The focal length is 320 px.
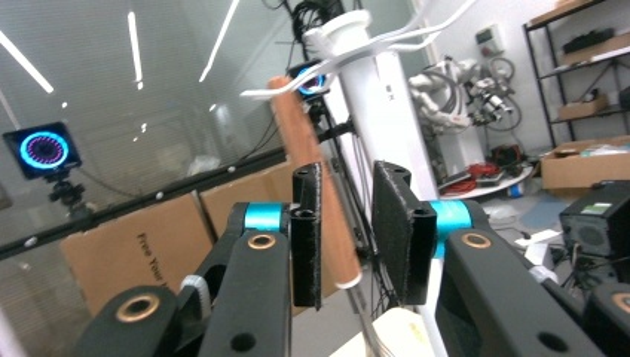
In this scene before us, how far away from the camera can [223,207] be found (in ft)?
6.011

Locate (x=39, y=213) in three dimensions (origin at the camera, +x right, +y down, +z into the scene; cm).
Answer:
(-186.7, 24.2, 216.4)

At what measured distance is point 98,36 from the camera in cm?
234.9

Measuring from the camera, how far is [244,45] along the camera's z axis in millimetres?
2831

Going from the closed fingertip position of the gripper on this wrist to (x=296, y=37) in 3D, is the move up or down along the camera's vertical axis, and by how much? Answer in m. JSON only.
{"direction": "up", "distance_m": 0.566}

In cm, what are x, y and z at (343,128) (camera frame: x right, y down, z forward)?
(11.9, -20.4, 135.0)

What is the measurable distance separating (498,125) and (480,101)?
55.3 centimetres

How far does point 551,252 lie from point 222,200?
1768 mm

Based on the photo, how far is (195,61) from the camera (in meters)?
2.650

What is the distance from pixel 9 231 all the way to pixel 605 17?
440.2cm

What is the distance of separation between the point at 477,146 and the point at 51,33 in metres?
3.442

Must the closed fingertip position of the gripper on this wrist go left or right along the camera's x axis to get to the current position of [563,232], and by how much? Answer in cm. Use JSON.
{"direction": "right", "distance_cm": 106.7}

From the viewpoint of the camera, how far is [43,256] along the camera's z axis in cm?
205.9

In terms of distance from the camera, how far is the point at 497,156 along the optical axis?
297.9 cm

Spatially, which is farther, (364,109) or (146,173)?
(146,173)

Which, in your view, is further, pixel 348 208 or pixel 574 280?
pixel 348 208

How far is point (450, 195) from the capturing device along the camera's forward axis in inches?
106.81

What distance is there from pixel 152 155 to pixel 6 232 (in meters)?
0.998

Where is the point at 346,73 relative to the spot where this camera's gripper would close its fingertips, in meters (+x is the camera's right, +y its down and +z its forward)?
(0.007, -0.058, 0.047)

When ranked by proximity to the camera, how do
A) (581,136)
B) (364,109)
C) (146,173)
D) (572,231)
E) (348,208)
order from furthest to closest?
(581,136) > (146,173) > (348,208) > (572,231) > (364,109)

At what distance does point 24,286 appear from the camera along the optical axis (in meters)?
2.012

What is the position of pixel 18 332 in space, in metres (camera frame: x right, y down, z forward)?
(-1.841, 0.960, 1.996)

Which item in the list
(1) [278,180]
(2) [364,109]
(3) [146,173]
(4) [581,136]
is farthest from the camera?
(4) [581,136]

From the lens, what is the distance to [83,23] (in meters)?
2.310

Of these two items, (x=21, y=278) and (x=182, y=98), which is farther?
(x=182, y=98)

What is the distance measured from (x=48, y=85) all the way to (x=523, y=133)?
12.764ft

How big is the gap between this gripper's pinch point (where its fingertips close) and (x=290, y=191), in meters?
1.896
